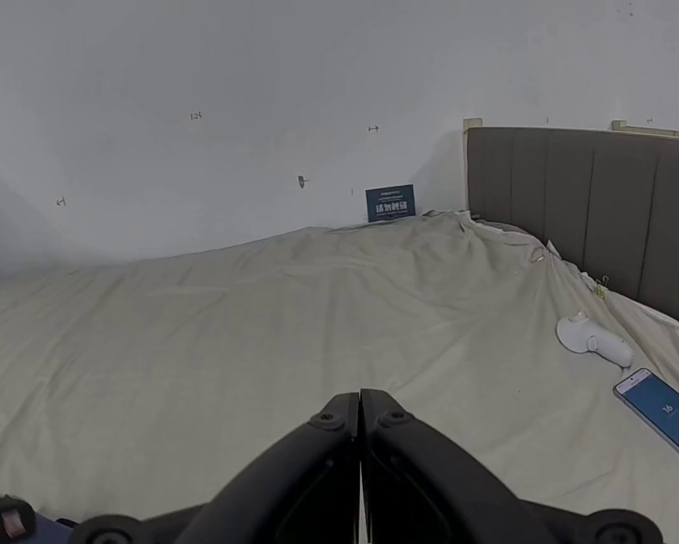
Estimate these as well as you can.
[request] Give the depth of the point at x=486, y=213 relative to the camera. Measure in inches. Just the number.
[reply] 41.5
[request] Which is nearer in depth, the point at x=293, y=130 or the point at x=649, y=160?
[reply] point at x=649, y=160
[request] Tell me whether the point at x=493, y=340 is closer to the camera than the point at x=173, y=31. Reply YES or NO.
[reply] YES
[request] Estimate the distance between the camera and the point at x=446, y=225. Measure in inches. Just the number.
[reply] 42.0
